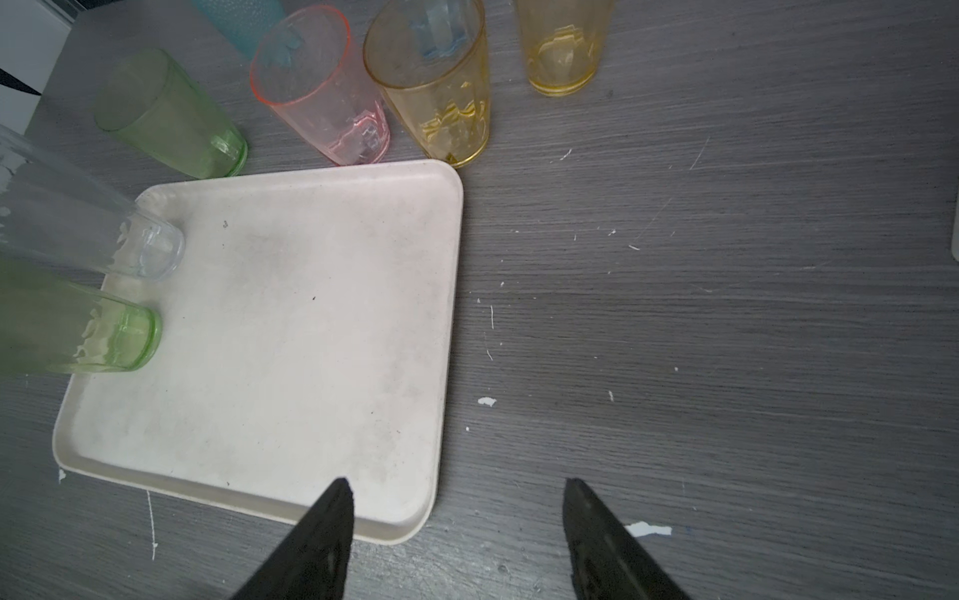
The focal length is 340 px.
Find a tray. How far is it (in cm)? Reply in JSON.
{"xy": [287, 390], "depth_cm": 27.5}
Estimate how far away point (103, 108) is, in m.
0.292
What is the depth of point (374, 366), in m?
0.262
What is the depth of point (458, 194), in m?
0.278
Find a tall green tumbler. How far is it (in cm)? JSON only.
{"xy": [155, 109], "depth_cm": 27.6}
